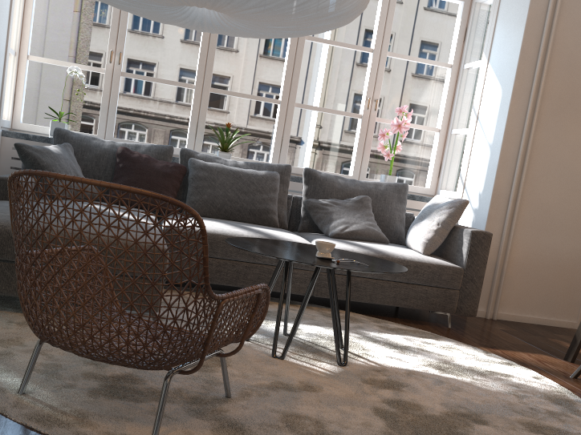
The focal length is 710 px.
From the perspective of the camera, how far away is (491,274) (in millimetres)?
5223

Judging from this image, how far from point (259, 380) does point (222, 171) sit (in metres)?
2.45

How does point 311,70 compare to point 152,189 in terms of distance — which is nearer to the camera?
point 152,189

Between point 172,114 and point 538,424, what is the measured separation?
58830mm

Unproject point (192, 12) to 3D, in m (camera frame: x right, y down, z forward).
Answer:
(-0.46, -0.95, 3.36)

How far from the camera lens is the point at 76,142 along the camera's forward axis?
4833mm

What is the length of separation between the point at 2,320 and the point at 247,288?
138 cm

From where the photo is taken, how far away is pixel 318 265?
2.86 m

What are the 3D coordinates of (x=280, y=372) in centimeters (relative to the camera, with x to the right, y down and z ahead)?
(-4, 63, 285)

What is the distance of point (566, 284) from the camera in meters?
5.36

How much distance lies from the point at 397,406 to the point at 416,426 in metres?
0.20

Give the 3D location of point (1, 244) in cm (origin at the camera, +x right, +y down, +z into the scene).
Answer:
(-124, 12, 300)

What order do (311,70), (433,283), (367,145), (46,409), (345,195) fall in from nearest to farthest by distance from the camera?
(46,409) → (433,283) → (345,195) → (367,145) → (311,70)

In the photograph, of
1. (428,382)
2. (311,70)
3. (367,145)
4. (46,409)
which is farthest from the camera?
(311,70)

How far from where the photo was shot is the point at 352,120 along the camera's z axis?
55551mm

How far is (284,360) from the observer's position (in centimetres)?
305

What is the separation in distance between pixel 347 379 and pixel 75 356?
111 centimetres

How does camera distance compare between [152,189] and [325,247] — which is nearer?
[325,247]

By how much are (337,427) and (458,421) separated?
21.4 inches

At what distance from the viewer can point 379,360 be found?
3.35 m

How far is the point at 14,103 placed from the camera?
532cm

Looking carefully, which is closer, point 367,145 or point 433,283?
point 433,283

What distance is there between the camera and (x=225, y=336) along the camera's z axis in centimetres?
216
